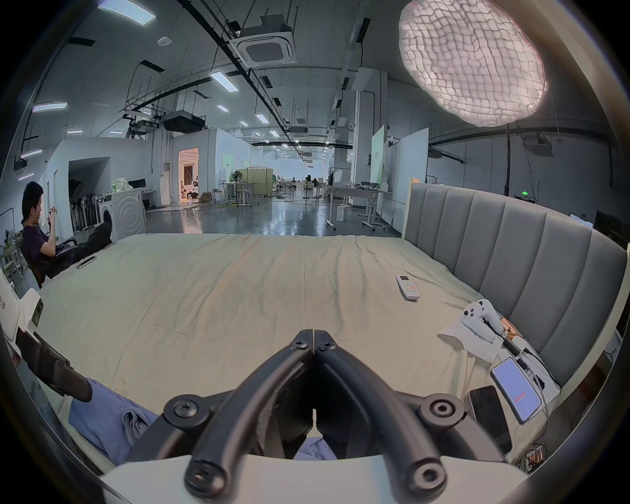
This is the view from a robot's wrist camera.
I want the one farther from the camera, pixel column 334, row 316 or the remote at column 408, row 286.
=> the remote at column 408, row 286
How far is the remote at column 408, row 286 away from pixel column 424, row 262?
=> 0.260 metres
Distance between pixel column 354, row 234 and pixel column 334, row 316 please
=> 2.626 metres
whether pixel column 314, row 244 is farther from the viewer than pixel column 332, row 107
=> no
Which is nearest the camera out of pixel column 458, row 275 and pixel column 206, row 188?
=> pixel column 458, row 275
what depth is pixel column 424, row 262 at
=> 0.722 metres
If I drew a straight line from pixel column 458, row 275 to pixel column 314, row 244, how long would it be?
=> 0.663 metres
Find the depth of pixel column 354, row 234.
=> 2.953 metres
